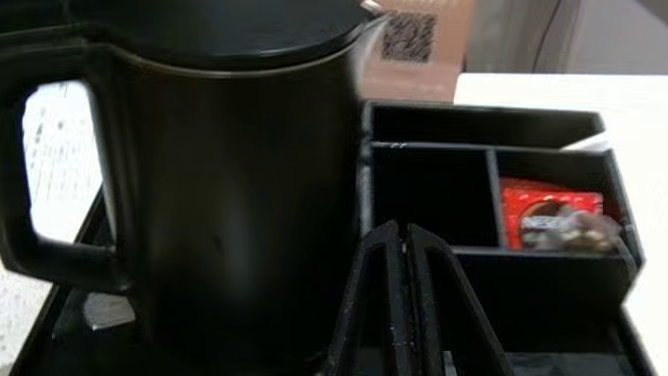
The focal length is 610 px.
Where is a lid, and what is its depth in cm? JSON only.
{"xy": [227, 11], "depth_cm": 24.9}
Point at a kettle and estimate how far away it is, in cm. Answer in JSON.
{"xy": [215, 47], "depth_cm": 22.9}
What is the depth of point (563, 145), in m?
0.412
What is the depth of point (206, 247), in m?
0.290
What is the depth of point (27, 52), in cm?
23.3
